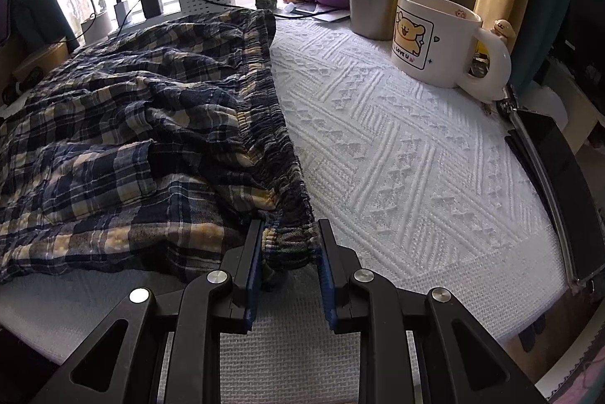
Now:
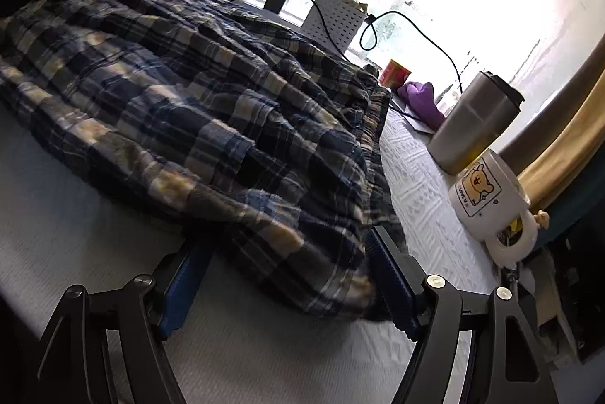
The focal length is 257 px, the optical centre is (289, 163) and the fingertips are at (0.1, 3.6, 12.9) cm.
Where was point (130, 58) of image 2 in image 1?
[56, 162]
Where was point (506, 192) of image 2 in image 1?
[441, 23]
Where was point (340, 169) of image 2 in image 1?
[208, 120]
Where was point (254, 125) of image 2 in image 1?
[150, 131]
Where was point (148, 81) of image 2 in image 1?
[71, 163]
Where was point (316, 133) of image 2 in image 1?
[176, 101]
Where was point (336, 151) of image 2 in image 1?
[196, 105]
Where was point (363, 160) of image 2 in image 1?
[228, 96]
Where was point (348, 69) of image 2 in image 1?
[216, 22]
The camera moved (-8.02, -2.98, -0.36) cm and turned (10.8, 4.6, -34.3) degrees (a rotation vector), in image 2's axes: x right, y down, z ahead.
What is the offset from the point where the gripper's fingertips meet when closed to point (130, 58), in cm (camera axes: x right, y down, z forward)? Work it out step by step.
Match in image 1: (56, 162)
Lens distortion: too large to triangulate
Depth ≈ 15.0 cm
Right of the camera ≈ -11.7 cm
Down from the camera ≈ -7.7 cm
From the fingertips = (right, down, depth) - fingertips = (-11.7, -7.7, 15.0) - (0.1, 3.6, 12.9) = (-11.8, -11.3, 2.1) cm
Between the fingers? no
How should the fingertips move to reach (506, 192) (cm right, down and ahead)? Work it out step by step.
Match in image 1: (441, 23)
Lens distortion: too large to triangulate
Depth ≈ 20.5 cm
Right of the camera ≈ 23.9 cm
Down from the camera ≈ 3.1 cm
From the fingertips = (right, down, depth) - fingertips = (23.9, 3.1, 20.5) - (0.1, 3.6, 12.9) = (23.8, -0.5, 7.6) cm
Between the fingers? no
